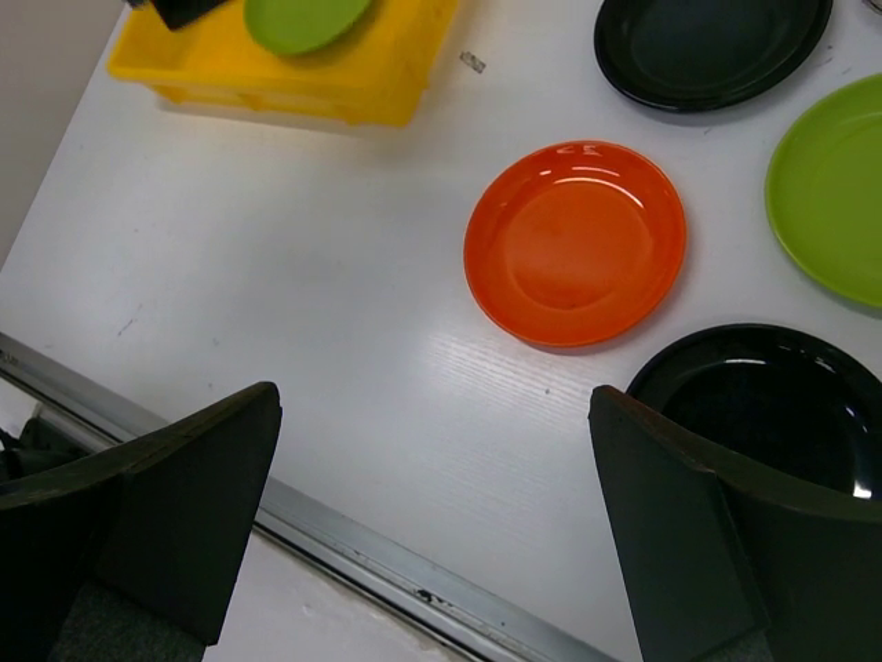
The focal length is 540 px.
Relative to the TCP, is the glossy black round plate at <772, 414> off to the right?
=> Yep.
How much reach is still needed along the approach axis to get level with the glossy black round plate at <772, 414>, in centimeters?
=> 8.1
